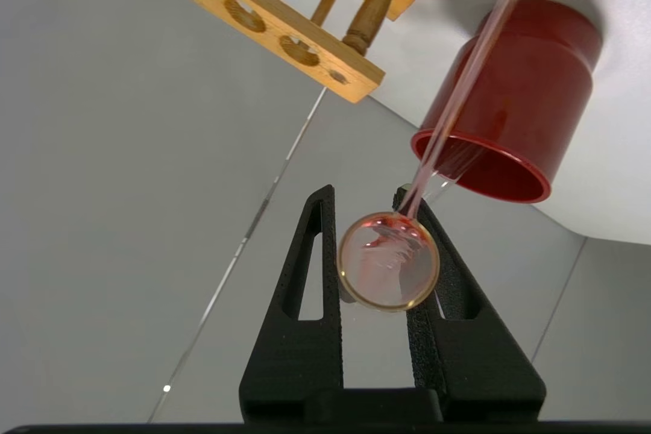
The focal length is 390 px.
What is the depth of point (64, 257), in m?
0.356
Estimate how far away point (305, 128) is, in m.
0.408
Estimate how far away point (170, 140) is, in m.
0.371
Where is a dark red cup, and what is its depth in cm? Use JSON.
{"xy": [507, 108], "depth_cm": 19.3}
